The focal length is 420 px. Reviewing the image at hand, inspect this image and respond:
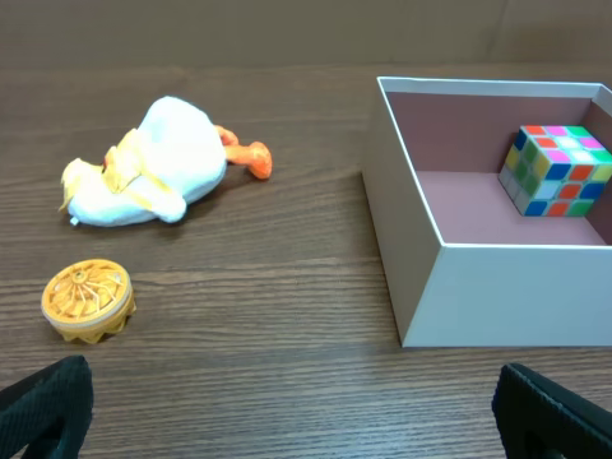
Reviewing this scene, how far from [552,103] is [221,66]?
404 millimetres

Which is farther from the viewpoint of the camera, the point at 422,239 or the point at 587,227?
the point at 587,227

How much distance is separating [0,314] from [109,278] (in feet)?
0.258

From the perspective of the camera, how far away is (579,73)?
60.6cm

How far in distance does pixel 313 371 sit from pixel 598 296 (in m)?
0.167

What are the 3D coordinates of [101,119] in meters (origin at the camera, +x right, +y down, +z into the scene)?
(-0.225, -0.121, 0.448)

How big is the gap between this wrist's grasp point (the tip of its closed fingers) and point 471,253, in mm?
142

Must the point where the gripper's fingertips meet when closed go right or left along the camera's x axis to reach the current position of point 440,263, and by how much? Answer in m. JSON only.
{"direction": "right", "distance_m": 0.071}

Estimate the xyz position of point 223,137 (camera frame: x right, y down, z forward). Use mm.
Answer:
(-73, -82, 365)

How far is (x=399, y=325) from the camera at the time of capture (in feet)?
0.876

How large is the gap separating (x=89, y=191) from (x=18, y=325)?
3.98 inches

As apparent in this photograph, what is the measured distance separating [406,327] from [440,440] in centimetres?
6.3

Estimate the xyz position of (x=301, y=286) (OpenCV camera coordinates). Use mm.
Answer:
(-3, 40, 292)

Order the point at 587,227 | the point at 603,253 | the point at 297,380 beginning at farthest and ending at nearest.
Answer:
the point at 587,227 > the point at 297,380 > the point at 603,253

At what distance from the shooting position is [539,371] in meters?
0.253

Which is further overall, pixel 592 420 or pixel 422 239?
pixel 422 239

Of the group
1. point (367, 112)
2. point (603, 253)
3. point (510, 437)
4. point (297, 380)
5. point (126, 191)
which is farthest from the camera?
point (367, 112)

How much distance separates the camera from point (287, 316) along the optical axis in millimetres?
273

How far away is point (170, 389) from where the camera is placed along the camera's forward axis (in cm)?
23.2

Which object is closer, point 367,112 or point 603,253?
point 603,253

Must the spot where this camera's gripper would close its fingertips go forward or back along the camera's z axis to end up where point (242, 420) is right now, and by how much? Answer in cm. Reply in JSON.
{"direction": "forward", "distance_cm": 12.7}

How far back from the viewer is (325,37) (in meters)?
0.562

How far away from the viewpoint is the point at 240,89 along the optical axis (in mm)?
514

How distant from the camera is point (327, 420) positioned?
22.5 cm

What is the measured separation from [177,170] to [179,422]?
0.173m

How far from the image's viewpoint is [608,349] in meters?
0.267

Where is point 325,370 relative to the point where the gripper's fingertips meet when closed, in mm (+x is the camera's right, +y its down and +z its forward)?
(15, 50, 151)
